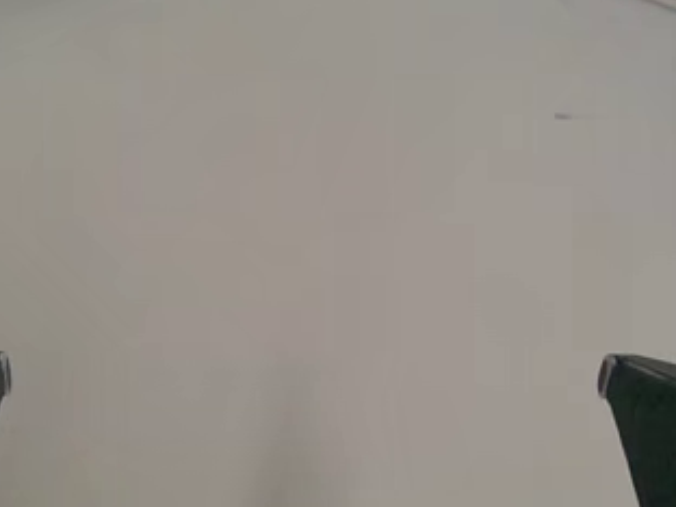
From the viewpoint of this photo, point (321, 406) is 21 centimeters away.
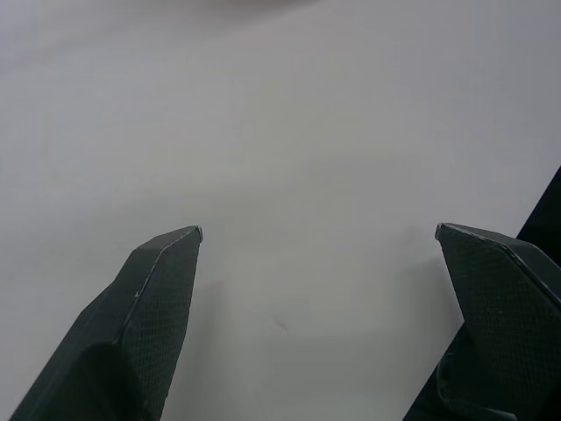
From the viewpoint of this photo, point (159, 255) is 7 centimeters away.
